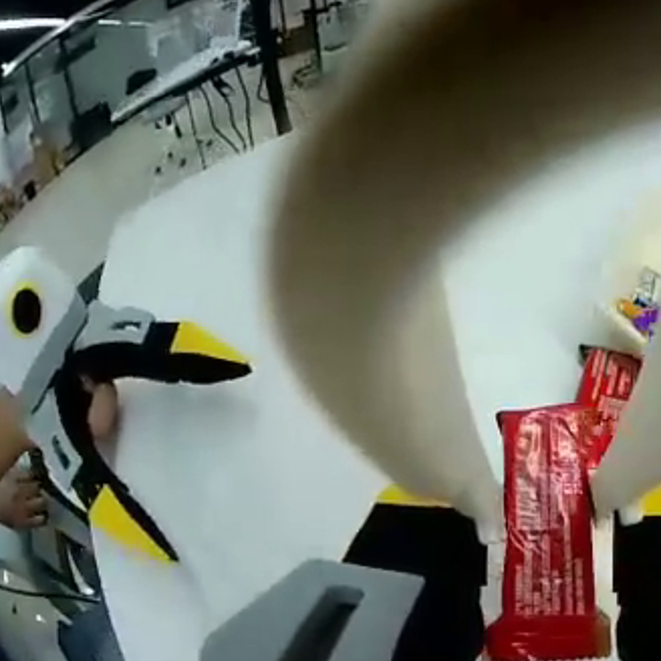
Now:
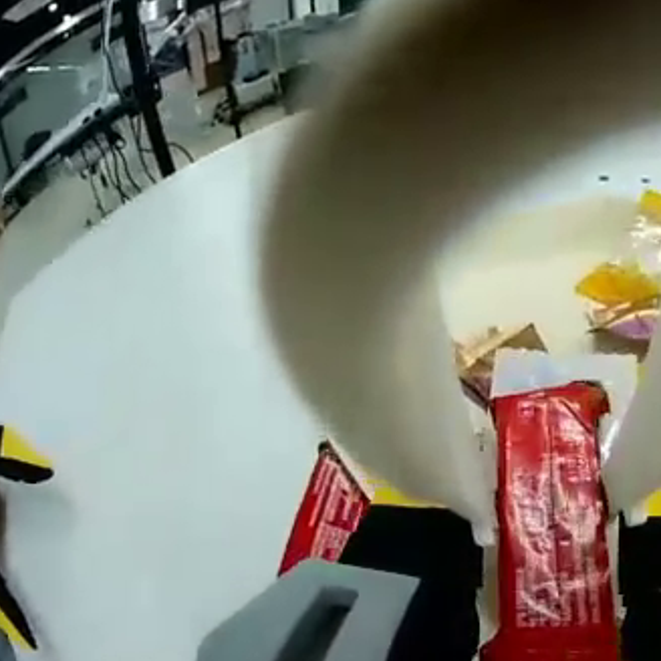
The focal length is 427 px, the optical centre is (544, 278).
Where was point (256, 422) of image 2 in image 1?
[502, 327]
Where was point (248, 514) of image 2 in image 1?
[508, 398]
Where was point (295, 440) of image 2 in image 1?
[545, 340]
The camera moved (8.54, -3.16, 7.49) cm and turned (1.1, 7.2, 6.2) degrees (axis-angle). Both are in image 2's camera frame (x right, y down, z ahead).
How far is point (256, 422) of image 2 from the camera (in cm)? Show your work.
In image 1: (502, 327)
Lens distortion: too large to triangulate
Depth by eye ≈ 15.9 cm
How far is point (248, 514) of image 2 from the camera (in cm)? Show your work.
In image 1: (508, 398)
Lens distortion: too large to triangulate
Depth by eye ≈ 12.4 cm
